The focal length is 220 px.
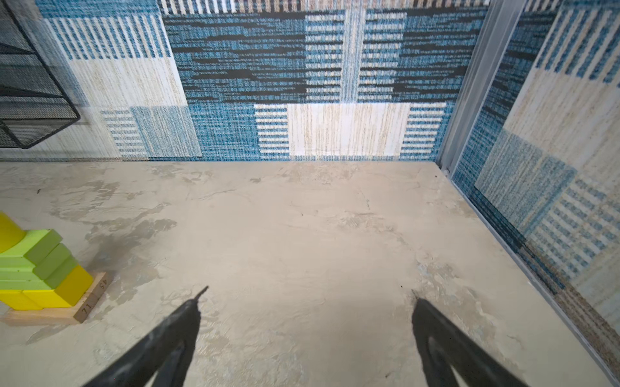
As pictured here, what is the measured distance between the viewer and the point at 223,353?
0.206m

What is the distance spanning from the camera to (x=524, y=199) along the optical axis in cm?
32.4

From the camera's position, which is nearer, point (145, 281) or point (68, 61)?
point (145, 281)

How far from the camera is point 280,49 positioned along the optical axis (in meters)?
0.404

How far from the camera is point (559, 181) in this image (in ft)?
0.914

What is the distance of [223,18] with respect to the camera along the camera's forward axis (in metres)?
0.381

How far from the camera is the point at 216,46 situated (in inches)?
15.95

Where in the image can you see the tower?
(36,278)

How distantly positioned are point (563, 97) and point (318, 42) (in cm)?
35.3

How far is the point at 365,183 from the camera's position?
0.414 metres

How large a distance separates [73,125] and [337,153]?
1.978 feet

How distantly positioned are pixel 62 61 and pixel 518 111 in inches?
32.15

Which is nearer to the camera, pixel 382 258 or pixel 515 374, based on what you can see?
pixel 515 374

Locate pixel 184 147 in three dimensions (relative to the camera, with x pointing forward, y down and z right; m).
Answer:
(0.515, -0.096, -0.288)

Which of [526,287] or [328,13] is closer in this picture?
[526,287]

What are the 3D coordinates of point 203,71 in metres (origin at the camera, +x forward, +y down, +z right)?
(0.429, -0.220, -0.202)

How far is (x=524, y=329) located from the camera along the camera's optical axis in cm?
21.9

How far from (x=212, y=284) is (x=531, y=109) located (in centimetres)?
49.0
